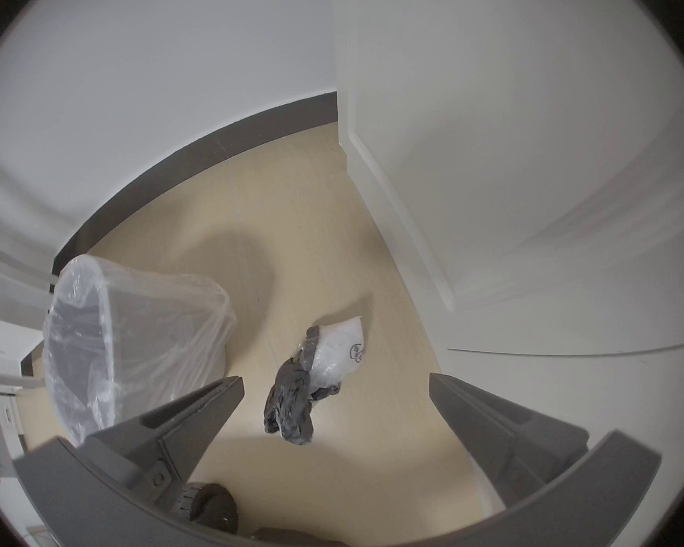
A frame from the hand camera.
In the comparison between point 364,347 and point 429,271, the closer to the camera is point 429,271.
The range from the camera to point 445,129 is 11.9 centimeters.
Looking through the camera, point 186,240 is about 39.6 centimeters away.
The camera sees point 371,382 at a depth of 31.6 centimeters.
